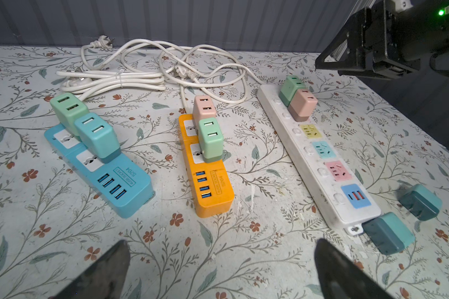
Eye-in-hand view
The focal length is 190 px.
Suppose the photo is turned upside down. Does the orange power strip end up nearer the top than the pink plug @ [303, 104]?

yes

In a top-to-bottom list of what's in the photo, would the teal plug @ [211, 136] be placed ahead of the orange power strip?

yes

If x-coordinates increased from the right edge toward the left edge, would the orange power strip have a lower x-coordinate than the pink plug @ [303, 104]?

no

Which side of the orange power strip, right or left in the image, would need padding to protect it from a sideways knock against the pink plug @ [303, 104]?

right

